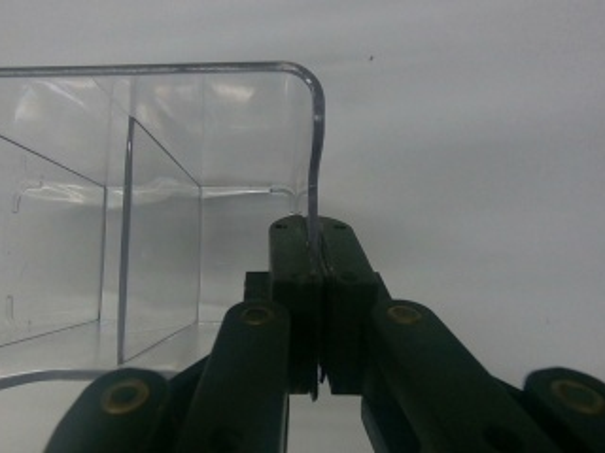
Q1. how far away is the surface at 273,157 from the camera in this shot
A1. In camera coordinates, the surface at 273,157 has a depth of 17.2 cm.

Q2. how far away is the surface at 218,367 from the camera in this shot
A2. In camera coordinates, the surface at 218,367 has a depth of 5.9 cm.

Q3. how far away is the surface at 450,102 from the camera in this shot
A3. In camera coordinates, the surface at 450,102 has a depth of 17.0 cm.

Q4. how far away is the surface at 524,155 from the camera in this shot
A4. In camera coordinates, the surface at 524,155 has a depth of 16.5 cm.

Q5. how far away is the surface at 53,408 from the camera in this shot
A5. In camera coordinates, the surface at 53,408 has a depth of 18.8 cm.

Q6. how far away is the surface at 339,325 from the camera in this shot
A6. In camera coordinates, the surface at 339,325 has a depth of 7.9 cm.

